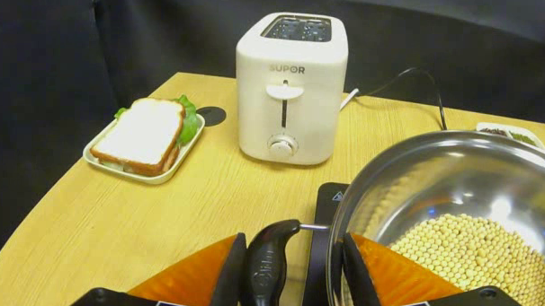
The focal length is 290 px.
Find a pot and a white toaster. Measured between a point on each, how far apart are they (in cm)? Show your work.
Pot: at (451, 172), depth ≈ 21.2 cm
White toaster: at (294, 47), depth ≈ 27.8 cm
Offset in the image plane ≈ 18.6 cm
Depth offset = 27.8 - 21.2 = 6.6 cm
Distance = √(offset in the image plane² + depth offset²) = √(18.6² + 6.6²) = 19.7 cm
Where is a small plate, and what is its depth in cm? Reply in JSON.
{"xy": [94, 161], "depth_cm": 28.8}
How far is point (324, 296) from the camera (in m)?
0.165
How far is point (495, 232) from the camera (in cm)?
19.1
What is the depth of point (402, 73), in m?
0.599
